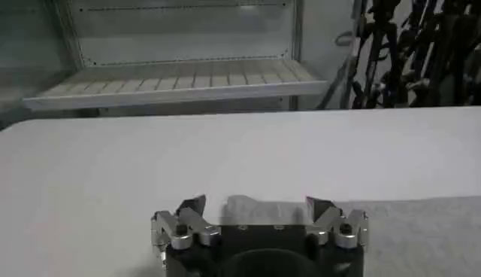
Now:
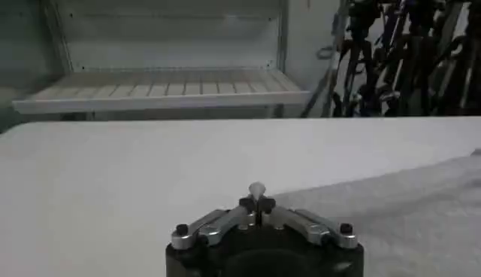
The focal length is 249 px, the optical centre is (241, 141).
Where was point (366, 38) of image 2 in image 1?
[391, 20]
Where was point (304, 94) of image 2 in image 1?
[320, 84]
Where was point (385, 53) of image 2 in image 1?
[414, 35]
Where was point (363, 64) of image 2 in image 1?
[387, 49]
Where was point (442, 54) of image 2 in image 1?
[479, 35]
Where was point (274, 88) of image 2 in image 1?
[288, 78]
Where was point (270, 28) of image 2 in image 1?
[285, 14]
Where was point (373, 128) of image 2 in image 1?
[397, 120]
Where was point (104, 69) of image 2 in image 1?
[116, 64]
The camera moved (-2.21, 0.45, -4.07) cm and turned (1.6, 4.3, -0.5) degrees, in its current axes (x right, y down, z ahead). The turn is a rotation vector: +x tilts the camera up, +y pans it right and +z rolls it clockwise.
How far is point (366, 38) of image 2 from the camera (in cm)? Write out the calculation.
Match in image 1: (391, 20)
Lens distortion: small
Corrected for the turn = (391, 20) rotated by (-1.6, -4.3, 0.5) degrees = (366, 34)
Parallax in y = 34 − 38 = -4 px, too small to triangulate
Depth ≈ 93.4 cm
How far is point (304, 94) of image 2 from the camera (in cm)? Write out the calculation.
Match in image 1: (320, 84)
Lens distortion: small
Corrected for the turn = (320, 84) rotated by (-1.6, -4.3, 0.5) degrees = (300, 93)
Parallax in x = 300 − 304 = -4 px, too small to triangulate
Depth ≈ 83.5 cm
